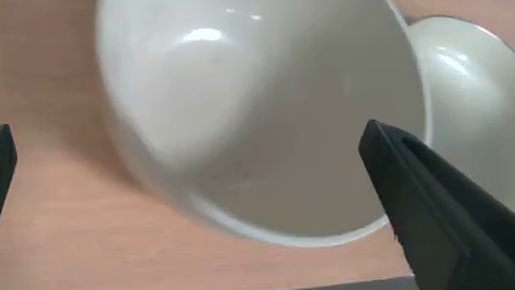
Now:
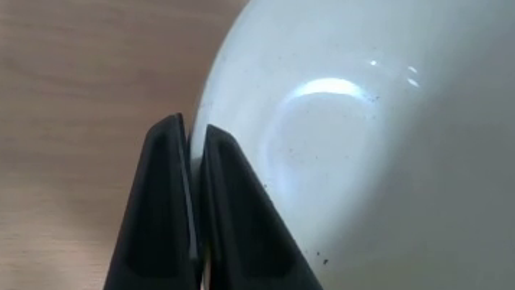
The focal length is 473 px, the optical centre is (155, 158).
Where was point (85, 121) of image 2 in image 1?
[61, 108]
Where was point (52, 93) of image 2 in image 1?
[31, 85]
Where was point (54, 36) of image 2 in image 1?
[30, 37]
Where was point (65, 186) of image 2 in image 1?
[46, 164]
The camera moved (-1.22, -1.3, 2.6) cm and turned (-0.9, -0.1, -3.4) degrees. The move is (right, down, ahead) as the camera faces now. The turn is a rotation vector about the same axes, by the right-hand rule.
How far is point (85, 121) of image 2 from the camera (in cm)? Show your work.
Same point in image 1: (61, 108)
Lens distortion: small
Corrected for the turn = (61, 108) rotated by (0.9, 0.1, 3.4) degrees = (65, 95)
Disparity in y = 95 - 121 = -26 px
Pixels from centre = 95 - 158 = -63 px
Depth = (focal length * move down - pixels from centre * move ahead) / disparity = (473 * (-1.3) - (-63) * 2.6) / (-26) = (-614.9 - (-163.8)) / (-26) = -451.1 / (-26) = 17.4 cm
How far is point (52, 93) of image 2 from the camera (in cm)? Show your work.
Same point in image 1: (31, 85)
Lens distortion: small
Corrected for the turn = (31, 85) rotated by (0.9, 0.1, 3.4) degrees = (36, 70)
Disparity in y = 70 - 93 = -23 px
Pixels from centre = 70 - 158 = -88 px
Depth = (focal length * move down - pixels from centre * move ahead) / disparity = (473 * (-1.3) - (-88) * 2.6) / (-23) = (-614.9 - (-228.8)) / (-23) = -386.1 / (-23) = 16.8 cm
